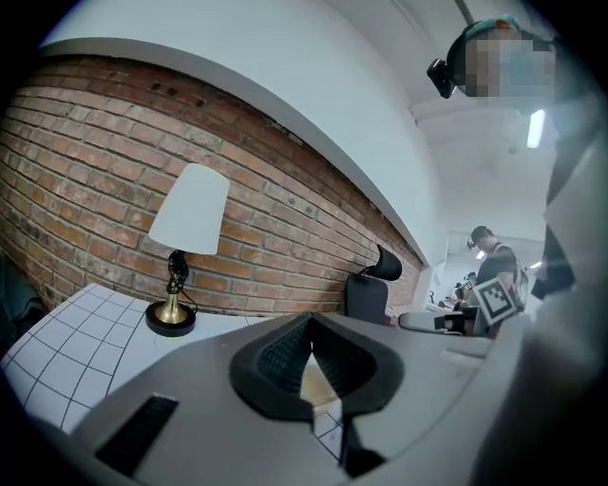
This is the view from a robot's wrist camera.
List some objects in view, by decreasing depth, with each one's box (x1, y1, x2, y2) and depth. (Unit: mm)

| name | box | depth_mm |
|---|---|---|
| black office chair | [345, 245, 402, 325] | 709 |
| white table lamp | [146, 163, 229, 337] | 229 |

